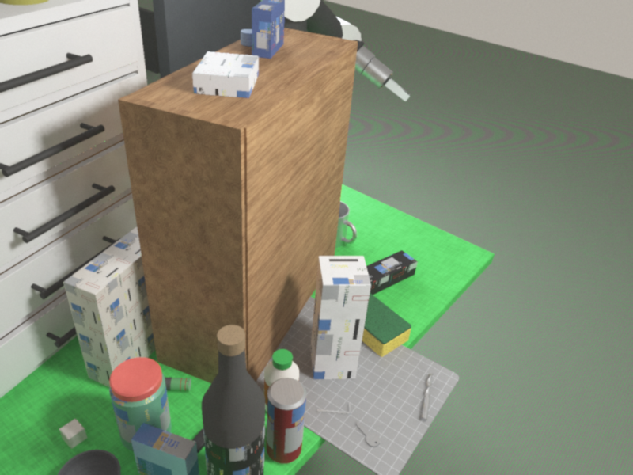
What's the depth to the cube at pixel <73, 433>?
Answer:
782 mm
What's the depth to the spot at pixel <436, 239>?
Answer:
1287 mm
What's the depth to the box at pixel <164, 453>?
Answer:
709 mm
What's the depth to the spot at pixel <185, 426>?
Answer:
833 mm
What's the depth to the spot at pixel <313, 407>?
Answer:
874 mm
